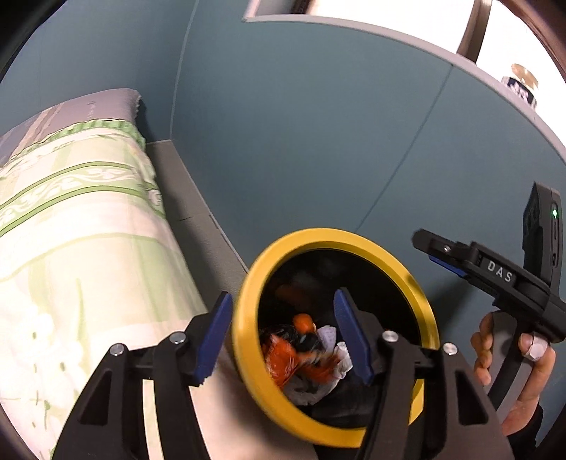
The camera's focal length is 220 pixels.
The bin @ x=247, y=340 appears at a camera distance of 16.7cm.
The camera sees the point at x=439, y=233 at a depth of 29.2cm.
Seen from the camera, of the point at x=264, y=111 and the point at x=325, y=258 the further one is the point at x=264, y=111.
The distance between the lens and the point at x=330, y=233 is 28.9cm.
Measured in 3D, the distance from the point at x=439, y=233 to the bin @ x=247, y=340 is 32.7cm.
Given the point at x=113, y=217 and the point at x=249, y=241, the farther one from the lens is the point at x=249, y=241.
